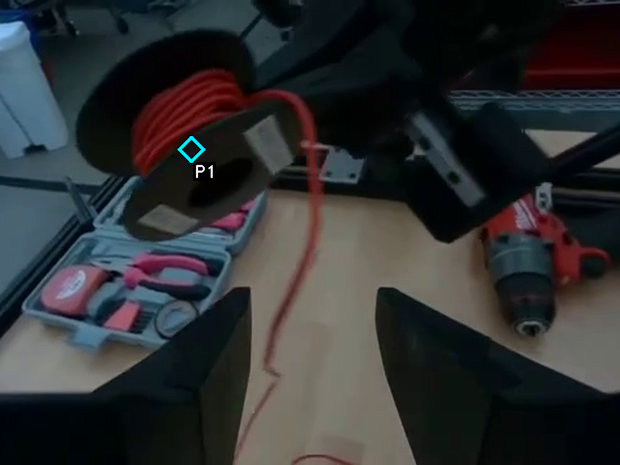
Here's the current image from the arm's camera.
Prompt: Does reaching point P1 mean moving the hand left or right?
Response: left

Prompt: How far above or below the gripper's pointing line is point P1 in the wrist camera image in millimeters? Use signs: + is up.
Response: +38

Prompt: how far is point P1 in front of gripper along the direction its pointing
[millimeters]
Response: 26

